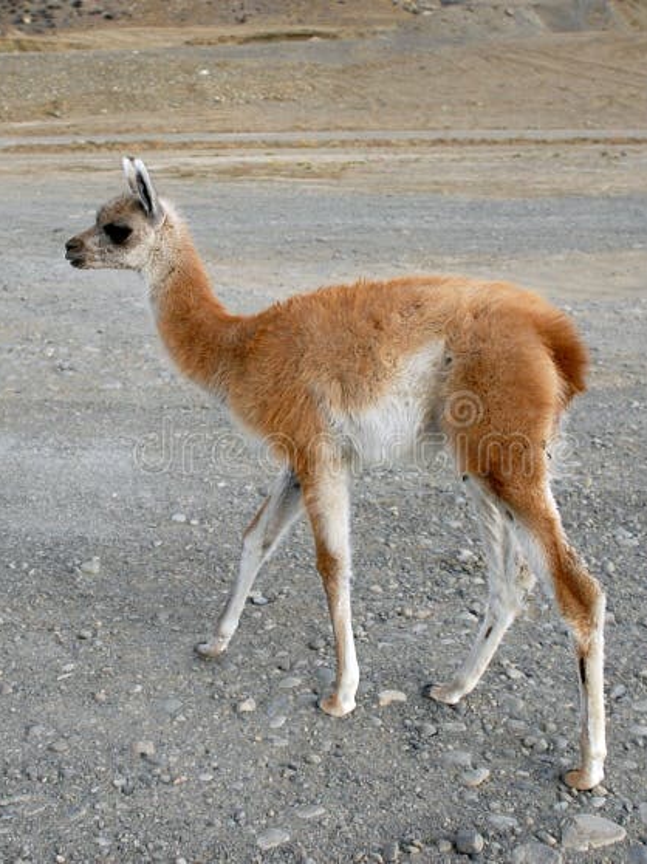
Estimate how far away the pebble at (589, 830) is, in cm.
399.6
